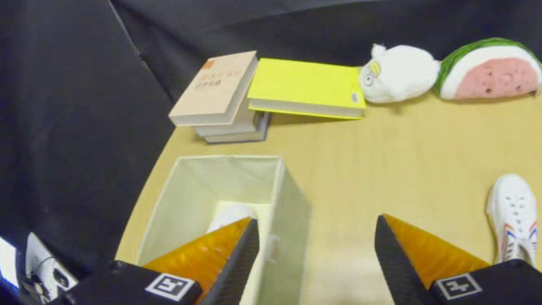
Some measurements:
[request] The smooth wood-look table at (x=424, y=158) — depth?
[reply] About 428 mm
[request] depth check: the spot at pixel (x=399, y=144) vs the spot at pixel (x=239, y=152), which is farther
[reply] The spot at pixel (x=239, y=152)
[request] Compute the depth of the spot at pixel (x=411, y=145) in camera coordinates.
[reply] About 458 mm
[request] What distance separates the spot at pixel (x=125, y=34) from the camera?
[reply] About 777 mm
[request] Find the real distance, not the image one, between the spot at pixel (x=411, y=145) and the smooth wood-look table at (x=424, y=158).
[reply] About 44 mm
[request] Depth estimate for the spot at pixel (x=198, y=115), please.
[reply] About 537 mm
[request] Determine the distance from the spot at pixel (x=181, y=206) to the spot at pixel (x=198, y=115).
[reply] About 229 mm
